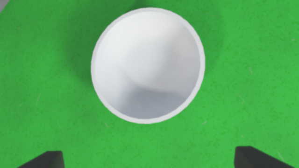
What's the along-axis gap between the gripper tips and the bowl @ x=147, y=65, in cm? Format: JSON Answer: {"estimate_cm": 10.2}
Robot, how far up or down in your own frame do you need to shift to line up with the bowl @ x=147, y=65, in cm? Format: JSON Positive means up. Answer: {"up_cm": 0.8}
